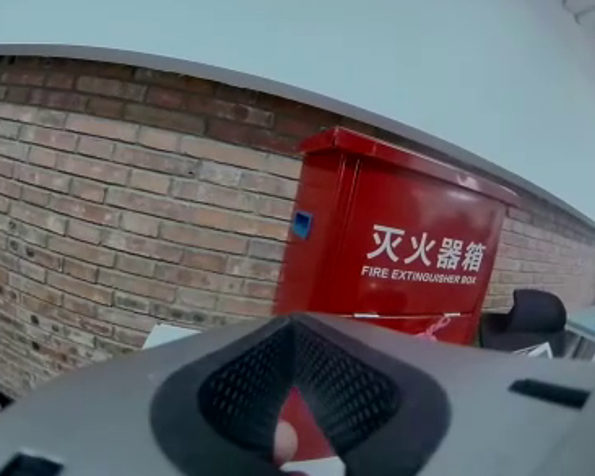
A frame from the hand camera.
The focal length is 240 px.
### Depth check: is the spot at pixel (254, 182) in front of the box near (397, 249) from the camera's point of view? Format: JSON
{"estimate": false}

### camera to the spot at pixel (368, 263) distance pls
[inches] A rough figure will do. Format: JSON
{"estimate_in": 12}

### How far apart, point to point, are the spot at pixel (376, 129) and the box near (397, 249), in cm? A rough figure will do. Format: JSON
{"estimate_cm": 51}

